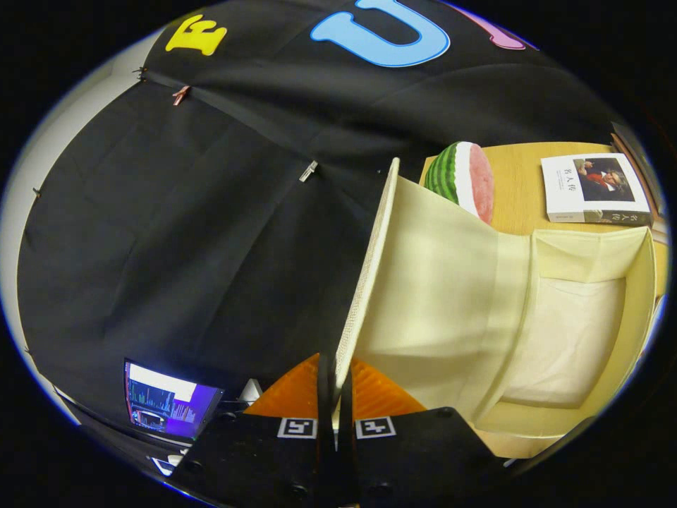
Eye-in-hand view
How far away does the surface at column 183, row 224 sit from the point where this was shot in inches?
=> 26.6 inches
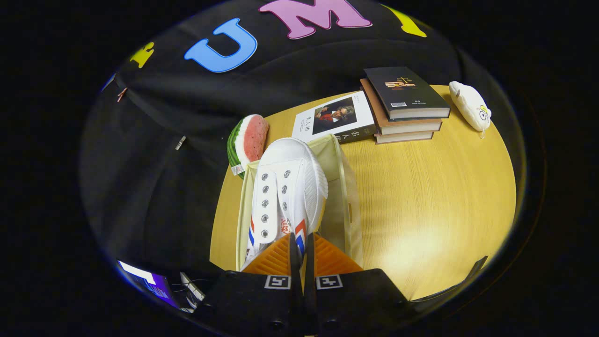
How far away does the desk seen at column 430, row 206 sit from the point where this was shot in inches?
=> 9.7 inches
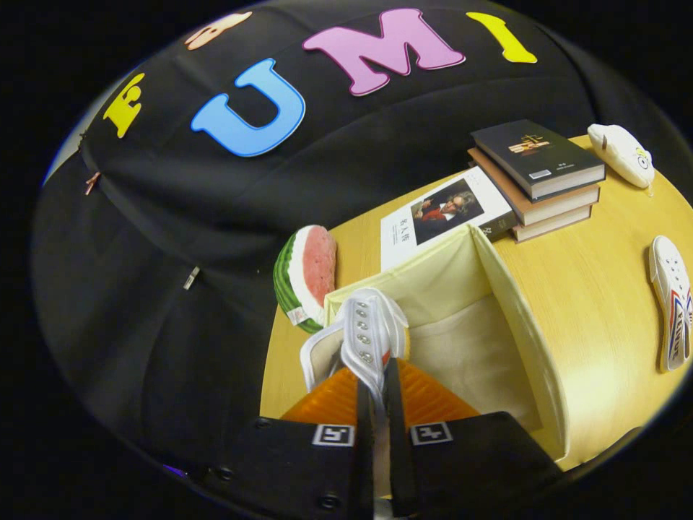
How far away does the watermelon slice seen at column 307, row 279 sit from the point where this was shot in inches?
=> 18.9 inches
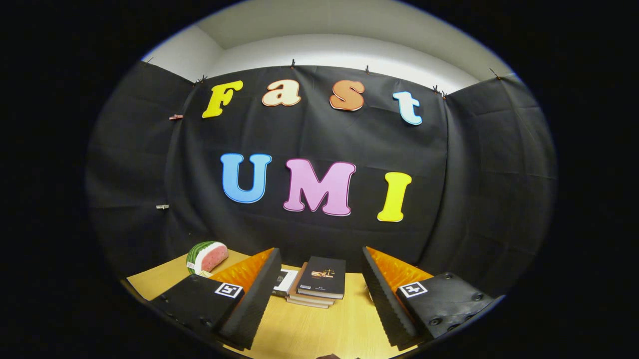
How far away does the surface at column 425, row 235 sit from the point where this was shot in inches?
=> 33.9 inches
